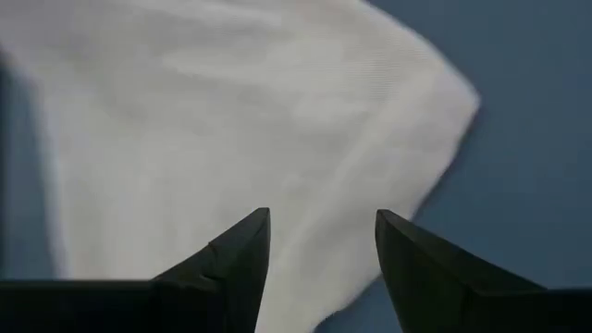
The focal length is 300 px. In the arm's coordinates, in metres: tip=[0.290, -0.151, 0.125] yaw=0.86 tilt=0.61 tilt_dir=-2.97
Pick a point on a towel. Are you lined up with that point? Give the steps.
Towel: pixel (232, 121)
Going straight down, the gripper lands at: (393, 195)
Error right in the picture ~ -0.146 m
Error up in the picture ~ 0.064 m
Picture right, in the arm's axes = (cos(yaw), sin(yaw)) = (cos(0.86), sin(0.86)) = (0.652, 0.758)
Picture up, in the arm's axes = (-sin(yaw), cos(yaw)) = (-0.758, 0.652)
Move = error right * picture right + error up * picture up = -0.146 * (0.652, 0.758) + 0.064 * (-0.758, 0.652) = (-0.144, -0.069) m
Target = tip + move = (0.290, -0.151) + (-0.144, -0.069) = (0.146, -0.220) m
Length of the move = sqrt((-0.144)**2 + (-0.069)**2) = 0.160 m
Lined up (within 0.02 m)? 0.160 >= 0.02, so no
